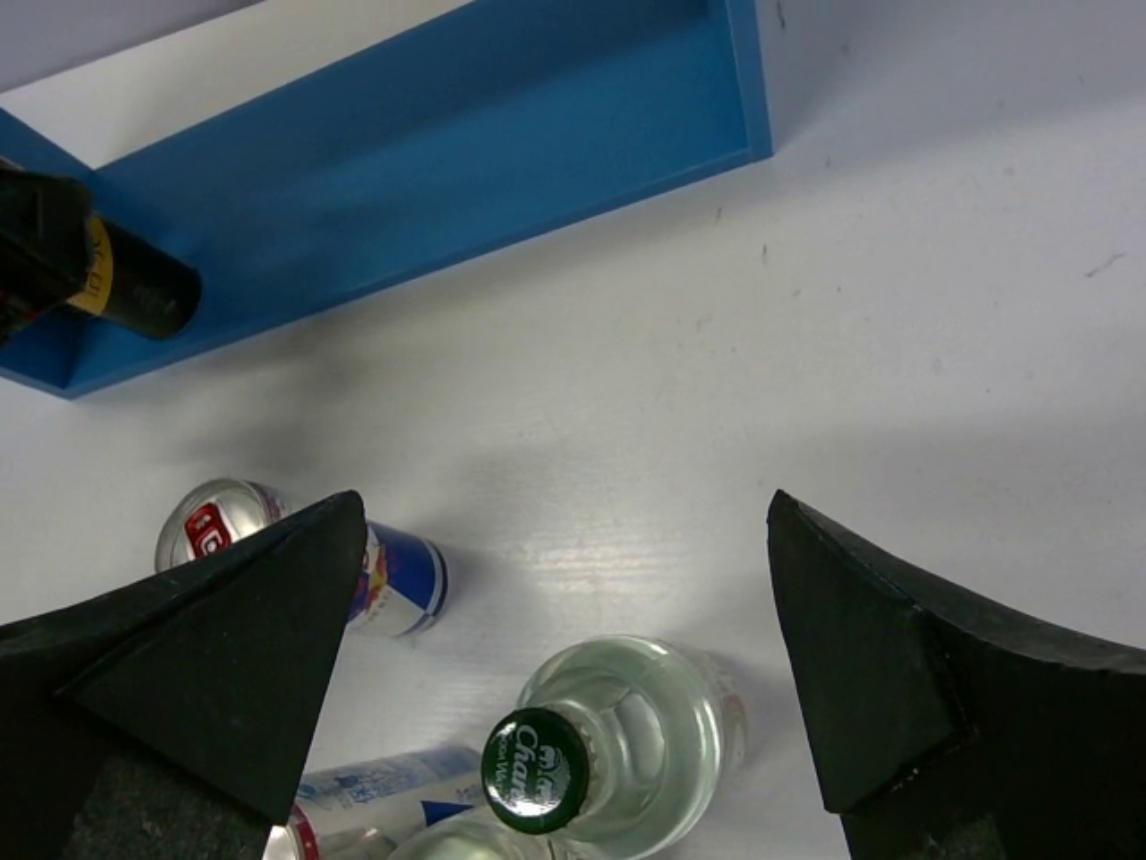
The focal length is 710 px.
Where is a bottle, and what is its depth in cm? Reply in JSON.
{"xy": [622, 735], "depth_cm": 17.9}
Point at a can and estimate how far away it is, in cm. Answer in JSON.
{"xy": [403, 583], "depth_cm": 32.6}
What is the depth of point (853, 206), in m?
0.359
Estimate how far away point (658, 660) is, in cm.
21.2
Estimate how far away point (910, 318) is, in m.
0.333
